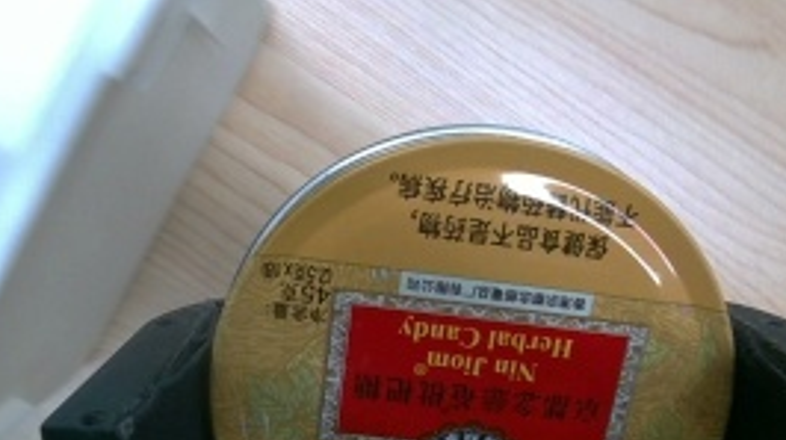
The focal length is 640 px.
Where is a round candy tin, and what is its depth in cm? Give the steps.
Location: (474, 370)
Opposite edges: (214, 375), (731, 375)
Size in pixels = 731 − 214 = 517 px
Real size ≈ 6.8 cm
Distance = focal length × real size ÷ size in pixels = 640 × 6.8 ÷ 517 = 8.4 cm
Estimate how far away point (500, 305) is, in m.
0.080
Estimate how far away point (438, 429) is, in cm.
8.4
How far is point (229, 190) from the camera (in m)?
0.221
